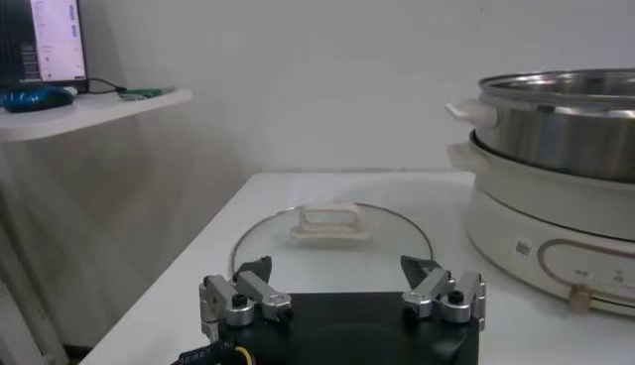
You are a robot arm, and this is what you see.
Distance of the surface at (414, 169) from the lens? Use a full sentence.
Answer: The depth of the surface at (414, 169) is 0.751 m.
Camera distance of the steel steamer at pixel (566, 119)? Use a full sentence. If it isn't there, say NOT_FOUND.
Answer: The camera sees the steel steamer at pixel (566, 119) at a depth of 0.291 m.
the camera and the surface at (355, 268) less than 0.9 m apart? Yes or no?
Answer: yes
